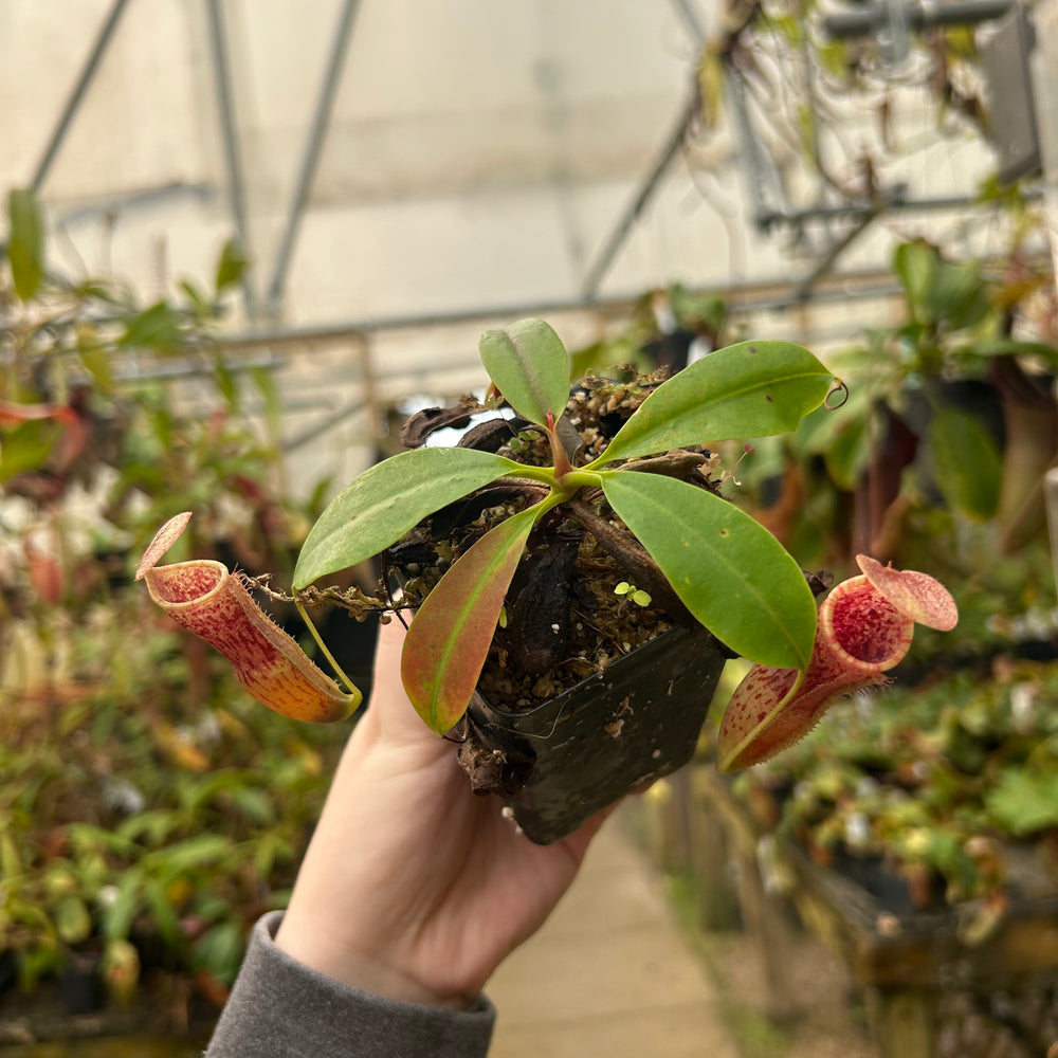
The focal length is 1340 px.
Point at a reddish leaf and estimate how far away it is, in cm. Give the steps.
Position in the image: (460, 623)
Endpoints: (420, 714), (530, 507)
Size in pixels = sqrt((530 - 420)^2 + (714 - 507)^2) = 234 px
Physical size: about 5.8 cm
Depth = focal length * physical size / size in pixels = 1340 * 5.8 / 234 = 33.2 cm
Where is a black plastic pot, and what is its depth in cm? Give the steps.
Position in the image: (596, 735)
Endpoints: (481, 790), (729, 655)
Size in pixels = sqrt((729 - 481)^2 + (790 - 655)^2) = 282 px
Physical size: about 7.8 cm
Depth = focal length * physical size / size in pixels = 1340 * 7.8 / 282 = 37.1 cm
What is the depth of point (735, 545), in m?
0.318
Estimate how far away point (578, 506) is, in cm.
35.4
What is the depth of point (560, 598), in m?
0.351
